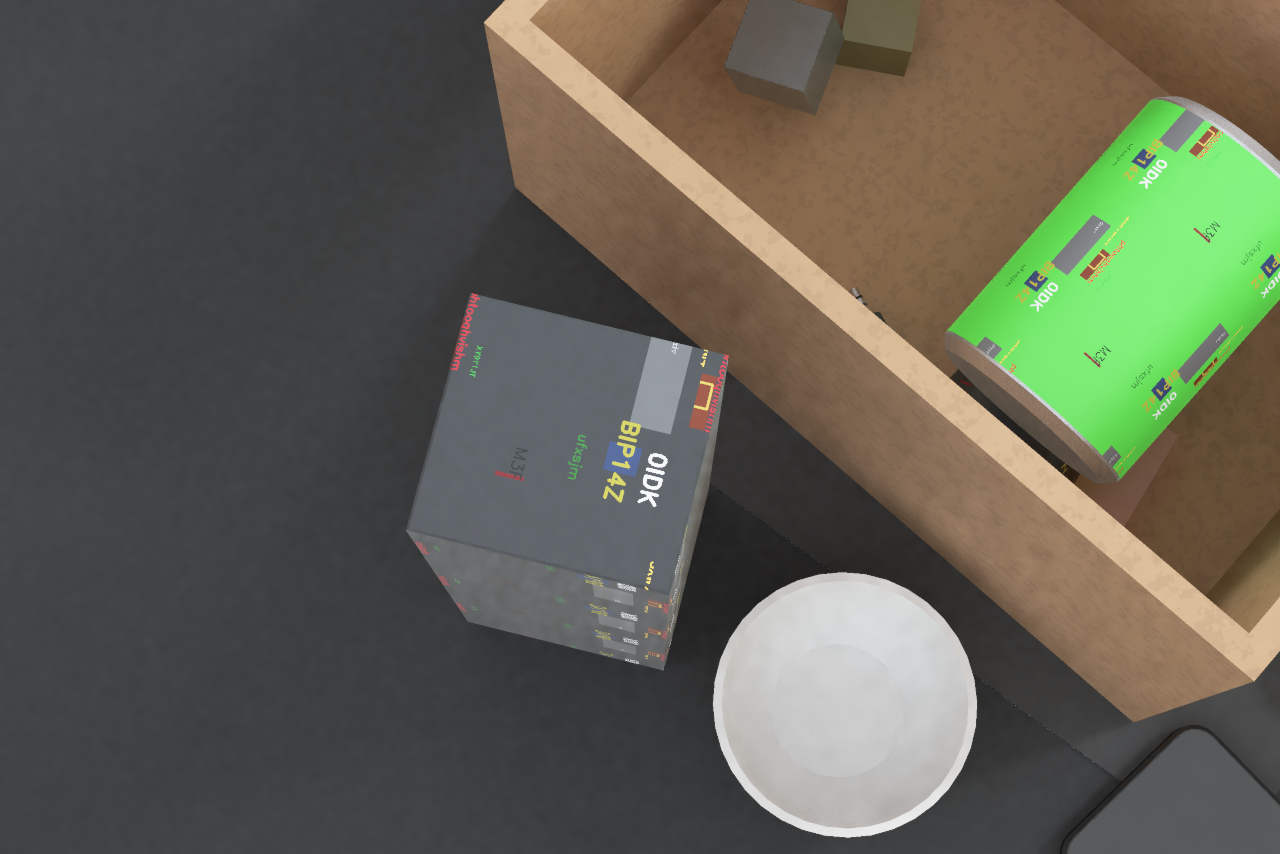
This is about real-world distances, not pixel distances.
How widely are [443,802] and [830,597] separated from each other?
0.156 m

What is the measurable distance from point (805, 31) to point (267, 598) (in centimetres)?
28.1

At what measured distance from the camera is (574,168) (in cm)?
78.0

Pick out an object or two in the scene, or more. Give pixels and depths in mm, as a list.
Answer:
- can [1130, 289]: 729 mm
- block [785, 53]: 829 mm

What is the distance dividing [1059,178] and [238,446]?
321 mm

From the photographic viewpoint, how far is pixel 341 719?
84.0cm

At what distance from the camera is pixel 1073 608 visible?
76.3cm

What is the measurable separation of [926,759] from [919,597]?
59 millimetres

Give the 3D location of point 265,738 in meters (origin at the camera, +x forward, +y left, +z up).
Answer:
(0.839, 0.134, -0.112)

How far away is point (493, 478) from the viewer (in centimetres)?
63.1

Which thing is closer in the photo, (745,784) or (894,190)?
(745,784)

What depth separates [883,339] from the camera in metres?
0.691

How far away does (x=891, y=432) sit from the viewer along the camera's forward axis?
0.752 m

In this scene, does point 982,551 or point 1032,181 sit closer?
point 982,551

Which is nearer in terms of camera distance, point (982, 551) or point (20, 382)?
point (982, 551)

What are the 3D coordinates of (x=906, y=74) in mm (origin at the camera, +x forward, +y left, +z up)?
(882, -101, 133)

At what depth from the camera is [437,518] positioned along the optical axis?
629 millimetres

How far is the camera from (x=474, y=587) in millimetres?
727
